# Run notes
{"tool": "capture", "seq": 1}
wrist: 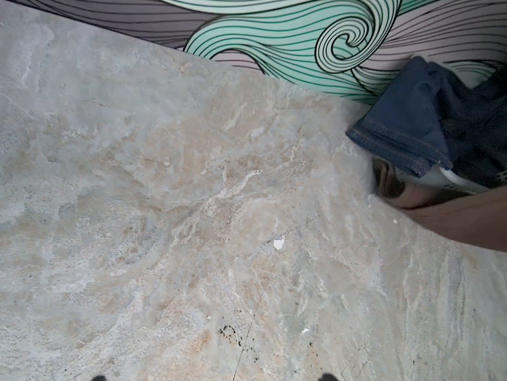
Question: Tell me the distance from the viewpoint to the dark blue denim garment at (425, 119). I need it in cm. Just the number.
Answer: 51.3

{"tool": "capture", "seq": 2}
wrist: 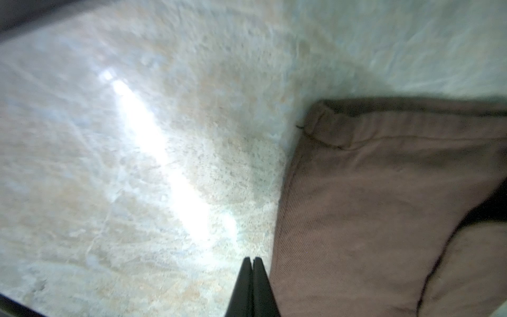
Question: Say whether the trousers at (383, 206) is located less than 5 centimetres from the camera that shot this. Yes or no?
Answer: No.

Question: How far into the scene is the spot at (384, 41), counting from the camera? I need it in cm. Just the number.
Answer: 8.0

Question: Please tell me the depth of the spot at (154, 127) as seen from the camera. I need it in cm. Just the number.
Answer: 8.3

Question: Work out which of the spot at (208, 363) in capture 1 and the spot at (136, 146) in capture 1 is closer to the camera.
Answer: spot at (208, 363) in capture 1

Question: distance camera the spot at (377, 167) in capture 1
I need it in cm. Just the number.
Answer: 59.9

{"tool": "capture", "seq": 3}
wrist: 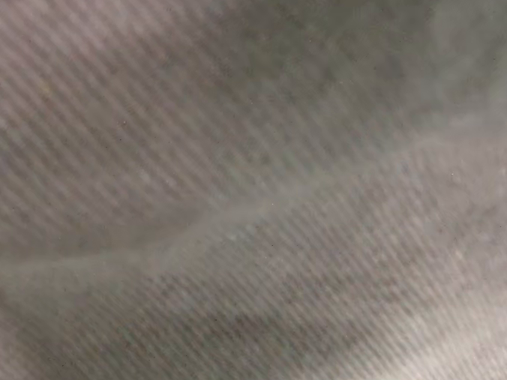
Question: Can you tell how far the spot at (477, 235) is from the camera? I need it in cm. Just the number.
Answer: 9.0

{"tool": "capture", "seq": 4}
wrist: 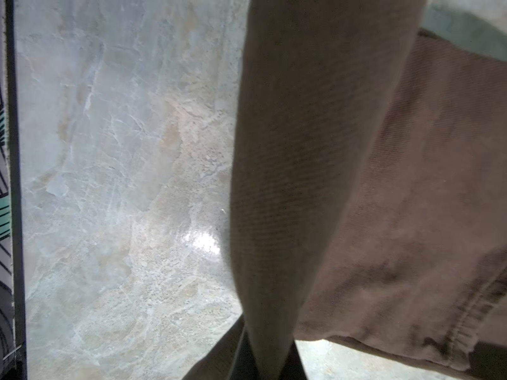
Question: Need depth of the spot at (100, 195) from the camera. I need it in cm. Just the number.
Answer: 17.4

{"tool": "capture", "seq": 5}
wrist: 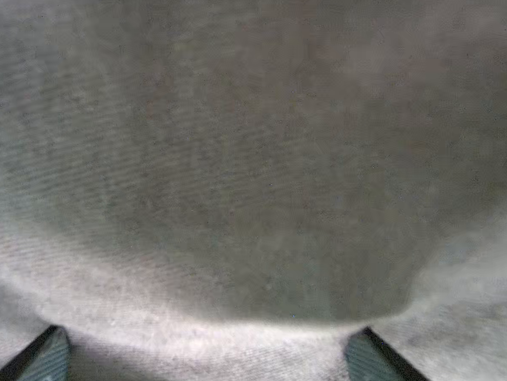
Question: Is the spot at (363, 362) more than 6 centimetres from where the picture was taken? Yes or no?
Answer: Yes.

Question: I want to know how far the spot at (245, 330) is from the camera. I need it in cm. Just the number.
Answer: 9.4

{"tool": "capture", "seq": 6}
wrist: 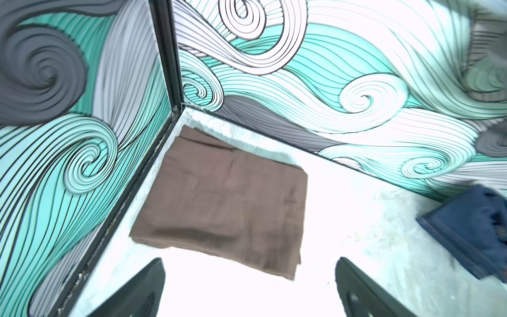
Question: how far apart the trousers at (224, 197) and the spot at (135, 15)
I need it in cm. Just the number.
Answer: 34.8

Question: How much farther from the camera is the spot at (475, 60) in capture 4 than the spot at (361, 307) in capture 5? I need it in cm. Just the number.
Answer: 3.5

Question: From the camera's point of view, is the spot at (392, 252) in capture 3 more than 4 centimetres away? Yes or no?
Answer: Yes.

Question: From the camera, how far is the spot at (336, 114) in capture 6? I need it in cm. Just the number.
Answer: 44.3

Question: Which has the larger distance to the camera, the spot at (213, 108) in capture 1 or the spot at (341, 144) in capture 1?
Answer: spot at (341, 144) in capture 1

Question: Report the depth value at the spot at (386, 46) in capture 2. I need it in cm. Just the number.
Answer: 8.1

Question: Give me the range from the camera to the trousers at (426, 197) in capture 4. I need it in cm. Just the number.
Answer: 14.9

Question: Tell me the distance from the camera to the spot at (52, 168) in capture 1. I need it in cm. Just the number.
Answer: 32.4

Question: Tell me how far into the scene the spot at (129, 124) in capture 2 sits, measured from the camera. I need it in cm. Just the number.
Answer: 8.0

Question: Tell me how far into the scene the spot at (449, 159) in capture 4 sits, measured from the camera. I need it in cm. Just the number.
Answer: 14.2

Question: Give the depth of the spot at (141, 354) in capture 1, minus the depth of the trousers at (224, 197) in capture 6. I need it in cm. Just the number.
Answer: -11.7

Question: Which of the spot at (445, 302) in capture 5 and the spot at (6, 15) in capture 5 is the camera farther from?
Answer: spot at (445, 302) in capture 5

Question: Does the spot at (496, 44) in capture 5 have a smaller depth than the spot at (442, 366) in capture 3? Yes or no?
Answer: Yes.

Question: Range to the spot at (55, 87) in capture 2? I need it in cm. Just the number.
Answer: 7.0

